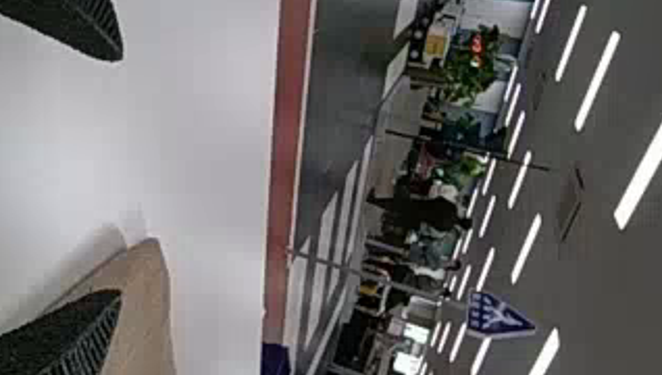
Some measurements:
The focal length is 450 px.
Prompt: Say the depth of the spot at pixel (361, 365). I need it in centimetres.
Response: 878.5 centimetres

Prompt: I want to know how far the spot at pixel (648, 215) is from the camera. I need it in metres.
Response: 3.775 metres

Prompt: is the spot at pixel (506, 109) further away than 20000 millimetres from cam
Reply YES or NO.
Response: NO

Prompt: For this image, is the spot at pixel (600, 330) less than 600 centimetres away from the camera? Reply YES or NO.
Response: YES

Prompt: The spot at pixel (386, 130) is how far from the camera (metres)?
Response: 6.861 metres

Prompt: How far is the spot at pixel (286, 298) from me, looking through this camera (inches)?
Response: 168.7 inches

